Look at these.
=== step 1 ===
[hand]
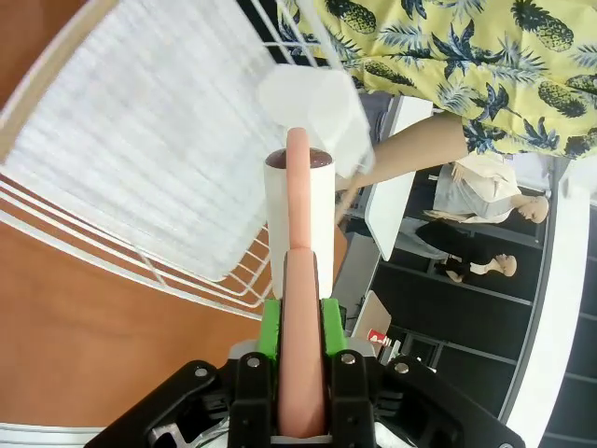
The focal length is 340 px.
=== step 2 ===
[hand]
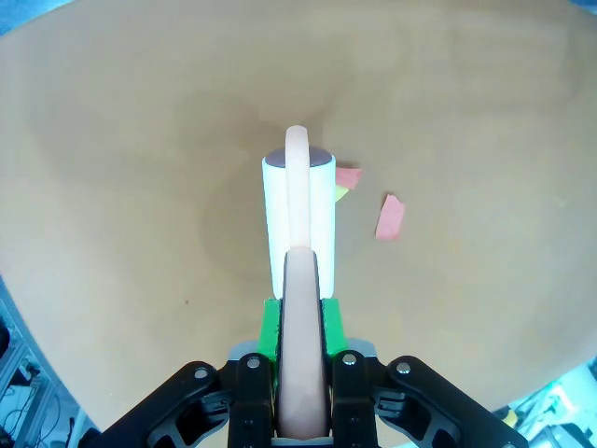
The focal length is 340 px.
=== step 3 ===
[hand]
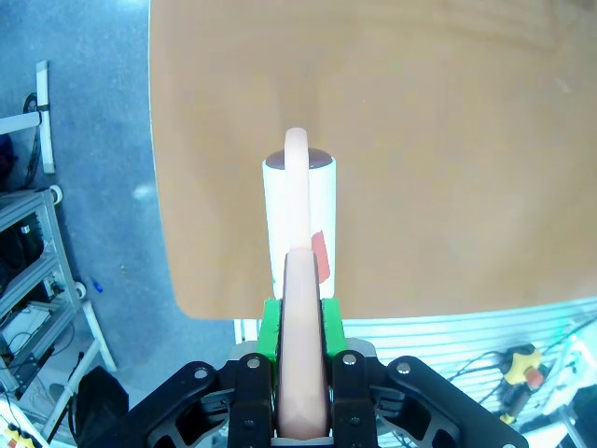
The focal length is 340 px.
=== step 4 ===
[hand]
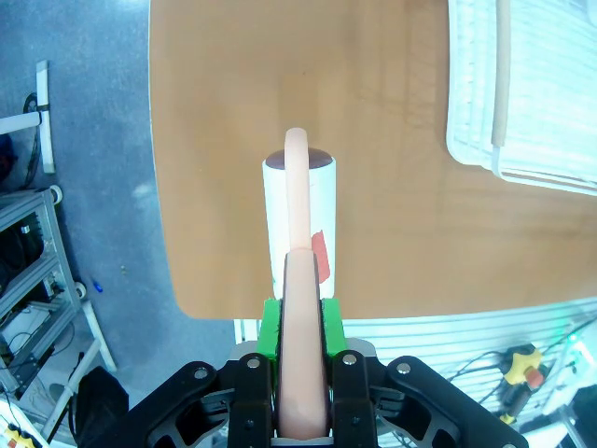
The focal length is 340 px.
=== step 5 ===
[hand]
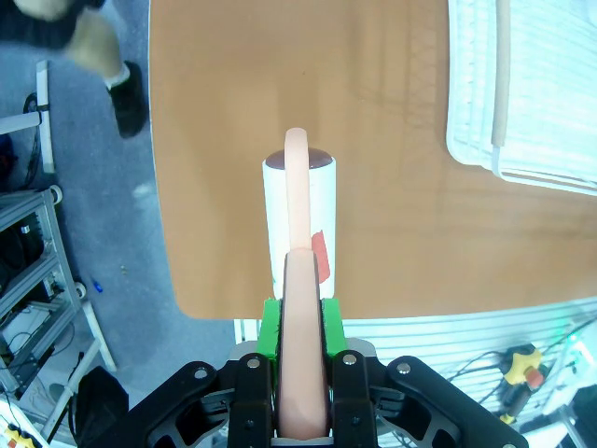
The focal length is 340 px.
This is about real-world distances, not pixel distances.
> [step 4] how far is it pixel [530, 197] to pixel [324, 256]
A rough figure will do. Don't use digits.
forty-one centimetres
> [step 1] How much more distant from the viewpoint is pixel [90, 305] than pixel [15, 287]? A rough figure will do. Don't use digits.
ten centimetres
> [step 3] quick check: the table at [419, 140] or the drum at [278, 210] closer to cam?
the drum
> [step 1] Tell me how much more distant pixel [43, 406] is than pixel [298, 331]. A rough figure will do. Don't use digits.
eighteen centimetres
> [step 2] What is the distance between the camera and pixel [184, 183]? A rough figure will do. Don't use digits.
twenty-three centimetres
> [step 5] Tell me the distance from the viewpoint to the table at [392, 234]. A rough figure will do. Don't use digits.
forty-four centimetres
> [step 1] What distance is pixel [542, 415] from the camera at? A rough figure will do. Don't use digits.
three hundred nineteen centimetres
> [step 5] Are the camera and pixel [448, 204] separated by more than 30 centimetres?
yep
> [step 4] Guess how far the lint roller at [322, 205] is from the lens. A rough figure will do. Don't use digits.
nineteen centimetres
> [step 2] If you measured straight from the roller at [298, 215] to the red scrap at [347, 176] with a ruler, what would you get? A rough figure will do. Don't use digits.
nine centimetres
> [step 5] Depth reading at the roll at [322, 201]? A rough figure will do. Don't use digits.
nineteen centimetres
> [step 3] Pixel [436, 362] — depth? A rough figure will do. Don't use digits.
sixty-five centimetres
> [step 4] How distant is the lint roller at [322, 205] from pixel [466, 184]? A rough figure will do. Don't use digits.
thirty-two centimetres
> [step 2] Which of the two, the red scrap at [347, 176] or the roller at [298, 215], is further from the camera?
the red scrap
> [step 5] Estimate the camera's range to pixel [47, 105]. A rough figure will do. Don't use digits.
one hundred nine centimetres
